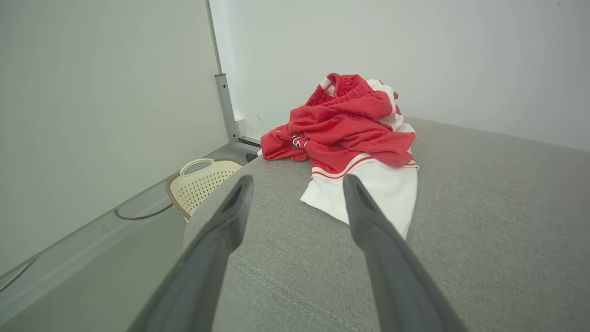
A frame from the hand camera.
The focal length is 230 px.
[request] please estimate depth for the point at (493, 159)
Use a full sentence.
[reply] Measured from the camera, the point at (493, 159) is 31.6 cm away.
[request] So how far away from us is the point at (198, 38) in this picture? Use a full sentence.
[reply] The distance between the camera and the point at (198, 38) comes out to 78.7 cm.
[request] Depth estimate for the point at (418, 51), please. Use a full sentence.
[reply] The point at (418, 51) lies at roughly 58.2 cm from the camera.
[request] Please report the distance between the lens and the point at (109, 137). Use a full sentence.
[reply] The point at (109, 137) sits 63.6 cm from the camera.
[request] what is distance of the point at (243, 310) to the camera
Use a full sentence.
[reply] The z-distance from the camera to the point at (243, 310) is 21.4 cm.
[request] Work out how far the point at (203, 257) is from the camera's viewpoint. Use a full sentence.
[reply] The point at (203, 257) appears at a camera distance of 6.5 cm.
